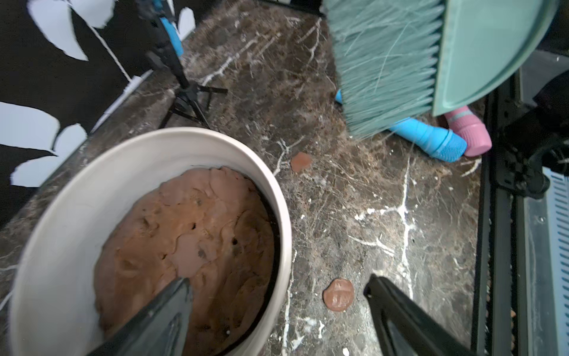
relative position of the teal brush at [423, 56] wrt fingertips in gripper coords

Right by 9.1 cm, then up by 9.2 cm, then forward by 8.1 cm

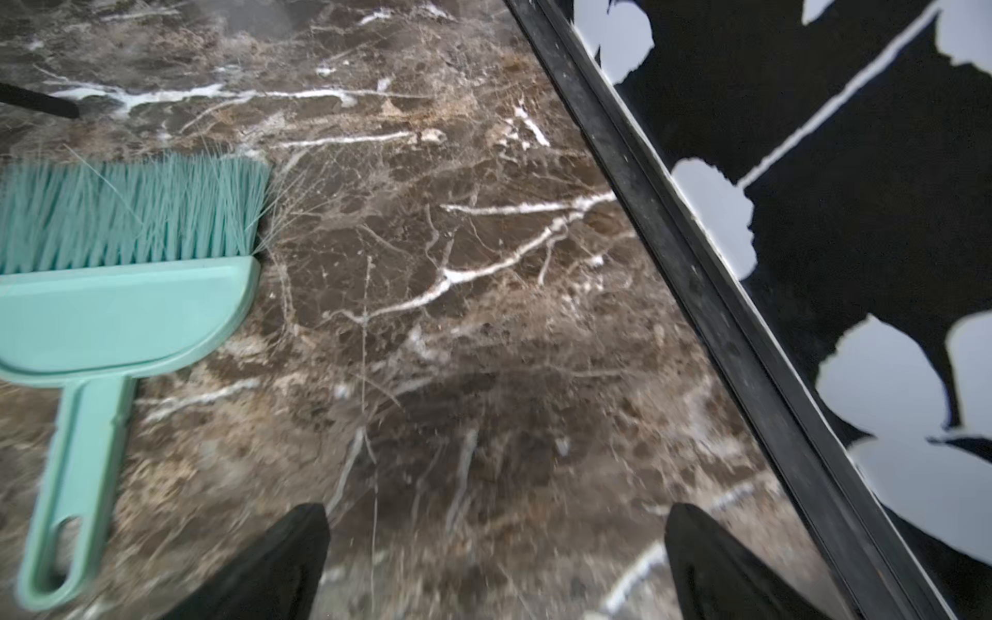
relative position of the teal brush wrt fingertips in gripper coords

Left by 18.5 cm, then up by 3.1 cm, then forward by 10.3 cm

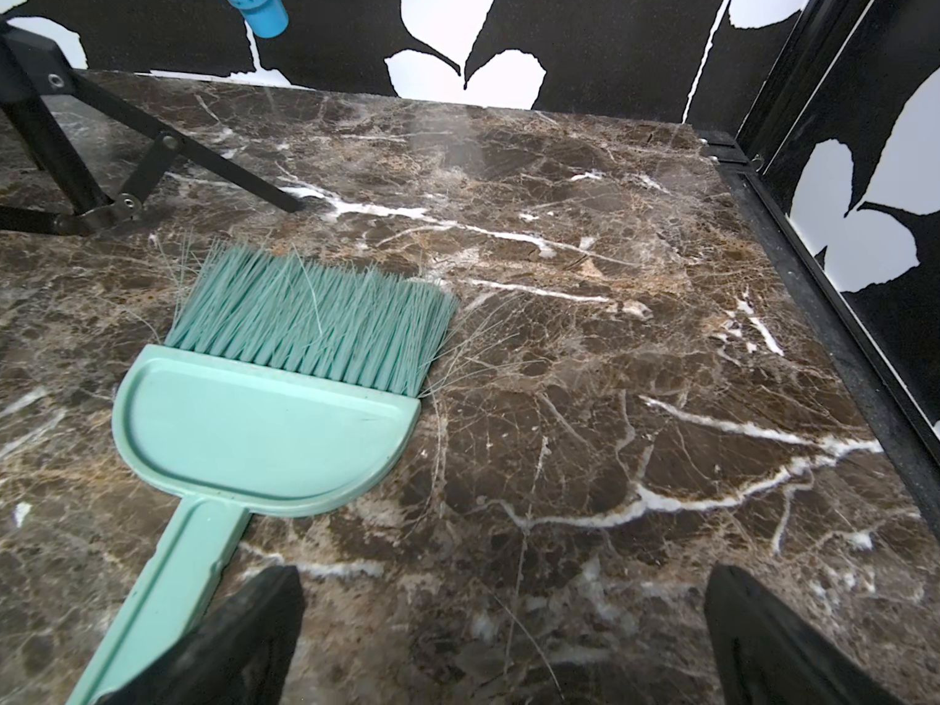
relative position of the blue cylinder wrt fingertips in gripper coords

Left by 14.7 cm, then up by 14.7 cm, then forward by 24.5 cm

